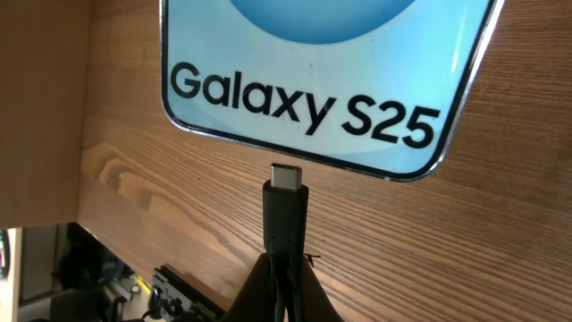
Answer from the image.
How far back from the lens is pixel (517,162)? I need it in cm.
about 23.6 centimeters
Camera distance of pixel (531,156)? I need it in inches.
about 9.1 inches
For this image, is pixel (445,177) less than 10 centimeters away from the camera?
nope
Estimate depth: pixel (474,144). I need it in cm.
about 25.3 centimeters
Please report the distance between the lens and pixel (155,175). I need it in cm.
about 54.0 centimeters
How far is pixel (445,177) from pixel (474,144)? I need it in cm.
about 3.7 centimeters
